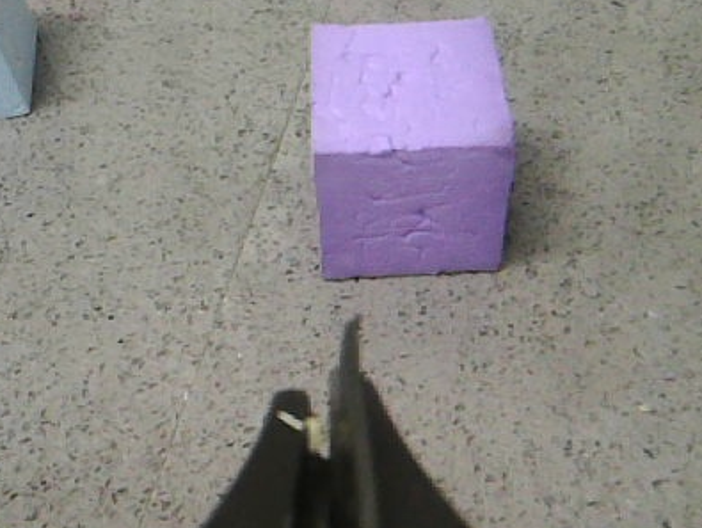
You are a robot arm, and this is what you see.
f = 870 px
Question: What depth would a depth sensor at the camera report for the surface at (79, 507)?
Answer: approximately 24.6 centimetres

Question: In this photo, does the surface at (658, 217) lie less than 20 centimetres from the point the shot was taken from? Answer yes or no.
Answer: no

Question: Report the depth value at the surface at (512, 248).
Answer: approximately 29.7 centimetres

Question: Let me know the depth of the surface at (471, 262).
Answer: approximately 28.6 centimetres

